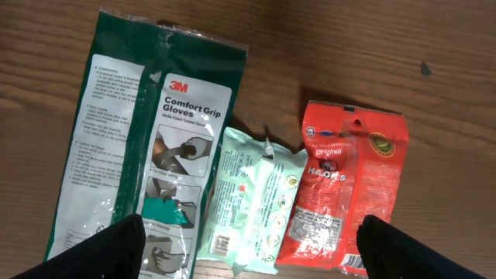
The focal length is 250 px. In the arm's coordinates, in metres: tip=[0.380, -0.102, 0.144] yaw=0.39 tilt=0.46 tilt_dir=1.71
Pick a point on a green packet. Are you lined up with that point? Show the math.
Green packet: at (260, 169)
Where the gripper would land: (230, 176)
Offset right in the image ~ 0.026 m
Offset up in the image ~ 0.006 m
Image right, in the arm's axes = (cos(yaw), sin(yaw)) = (cos(0.39), sin(0.39)) = (0.925, 0.380)
Image up, in the arm's axes = (-sin(yaw), cos(yaw)) = (-0.380, 0.925)
Move = offset right * image right + offset up * image up = 0.026 * (0.925, 0.380) + 0.006 * (-0.380, 0.925) = (0.022, 0.015) m
New position = tip + move = (0.380, -0.102) + (0.022, 0.015) = (0.402, -0.087) m
Length of the move = sqrt(0.022**2 + 0.015**2) = 0.027 m
Lined up (within 0.02 m)? 0.027 >= 0.02, so no
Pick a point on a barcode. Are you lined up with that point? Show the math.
Barcode: at (221, 243)
Where the gripper would land: (230, 176)
Offset right in the image ~ -0.008 m
Offset up in the image ~ -0.063 m
Image right, in the arm's axes = (cos(yaw), sin(yaw)) = (cos(0.39), sin(0.39)) = (0.925, 0.380)
Image up, in the arm's axes = (-sin(yaw), cos(yaw)) = (-0.380, 0.925)
Move = offset right * image right + offset up * image up = -0.008 * (0.925, 0.380) + (-0.063) * (-0.380, 0.925) = (0.017, -0.061) m
New position = tip + move = (0.380, -0.102) + (0.017, -0.061) = (0.397, -0.163) m
Length of the move = sqrt(0.017**2 + (-0.061)**2) = 0.063 m
Lined up (within 0.02 m)? 0.063 >= 0.02, so no
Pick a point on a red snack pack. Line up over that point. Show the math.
Red snack pack: at (355, 136)
Where the gripper would land: (230, 176)
Offset right in the image ~ 0.113 m
Offset up in the image ~ 0.037 m
Image right, in the arm's axes = (cos(yaw), sin(yaw)) = (cos(0.39), sin(0.39)) = (0.925, 0.380)
Image up, in the arm's axes = (-sin(yaw), cos(yaw)) = (-0.380, 0.925)
Move = offset right * image right + offset up * image up = 0.113 * (0.925, 0.380) + 0.037 * (-0.380, 0.925) = (0.090, 0.077) m
New position = tip + move = (0.380, -0.102) + (0.090, 0.077) = (0.470, -0.025) m
Length of the move = sqrt(0.090**2 + 0.077**2) = 0.118 m
Lined up already (within 0.02 m)? 0.118 >= 0.02, so no
